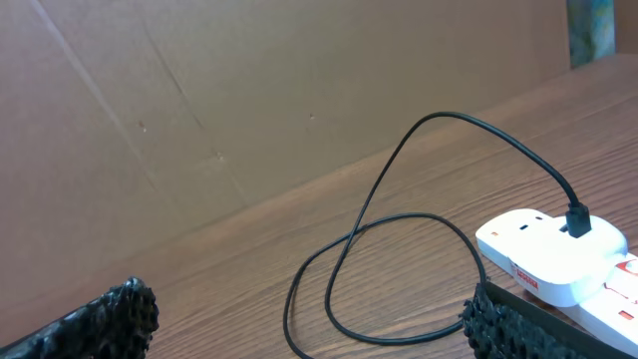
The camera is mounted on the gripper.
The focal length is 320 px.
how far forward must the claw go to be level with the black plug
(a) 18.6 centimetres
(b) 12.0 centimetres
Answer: (b)
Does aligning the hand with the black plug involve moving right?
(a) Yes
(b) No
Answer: (a)
